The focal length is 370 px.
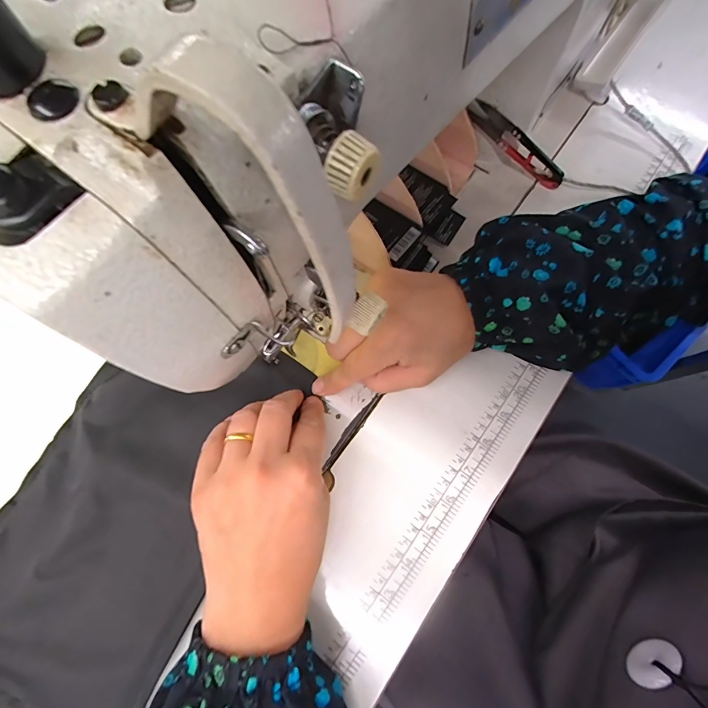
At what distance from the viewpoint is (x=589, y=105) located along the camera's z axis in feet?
1.190

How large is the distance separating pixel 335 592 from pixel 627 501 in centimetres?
34.8

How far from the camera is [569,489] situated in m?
0.412

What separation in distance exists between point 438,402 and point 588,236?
0.156 meters

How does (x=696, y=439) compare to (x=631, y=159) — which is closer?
(x=631, y=159)

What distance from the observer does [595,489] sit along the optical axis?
1.342 ft

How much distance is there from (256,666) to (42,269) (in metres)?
0.205

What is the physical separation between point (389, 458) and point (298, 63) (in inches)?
9.58

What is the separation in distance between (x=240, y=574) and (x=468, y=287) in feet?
0.726

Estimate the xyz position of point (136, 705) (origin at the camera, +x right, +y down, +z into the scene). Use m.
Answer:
(-0.136, 0.220, 0.229)

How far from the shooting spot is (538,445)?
1.408ft

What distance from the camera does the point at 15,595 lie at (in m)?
0.252

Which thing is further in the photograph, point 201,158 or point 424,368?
point 424,368

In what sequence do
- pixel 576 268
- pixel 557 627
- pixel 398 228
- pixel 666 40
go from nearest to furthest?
pixel 576 268 < pixel 398 228 < pixel 557 627 < pixel 666 40

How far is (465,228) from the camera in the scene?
33.1 cm

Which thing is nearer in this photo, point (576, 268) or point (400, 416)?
point (576, 268)

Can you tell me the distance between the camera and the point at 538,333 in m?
0.244

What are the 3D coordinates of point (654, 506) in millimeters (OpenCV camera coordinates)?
(314, 159, 382)

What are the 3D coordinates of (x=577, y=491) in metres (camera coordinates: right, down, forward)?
(0.251, 0.154, 0.410)

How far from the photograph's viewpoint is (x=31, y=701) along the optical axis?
0.236 metres

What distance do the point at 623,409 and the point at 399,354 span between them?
113.1 centimetres

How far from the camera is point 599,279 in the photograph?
0.240m

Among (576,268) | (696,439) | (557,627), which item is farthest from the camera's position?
(696,439)
